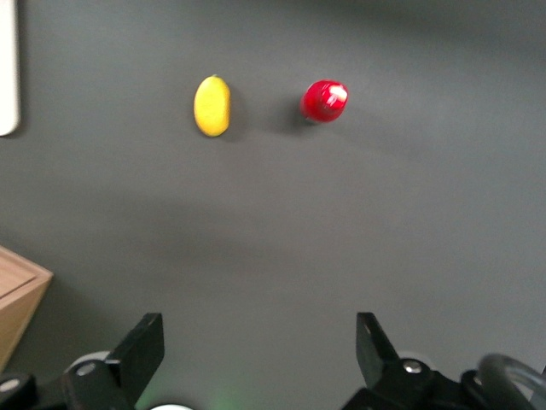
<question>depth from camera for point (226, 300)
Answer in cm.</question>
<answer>57.7</answer>
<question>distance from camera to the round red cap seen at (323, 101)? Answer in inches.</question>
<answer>13.3</answer>
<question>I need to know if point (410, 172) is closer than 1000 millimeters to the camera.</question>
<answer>yes</answer>
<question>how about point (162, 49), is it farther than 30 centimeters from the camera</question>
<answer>yes</answer>
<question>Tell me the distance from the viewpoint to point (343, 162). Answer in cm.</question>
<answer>52.2</answer>
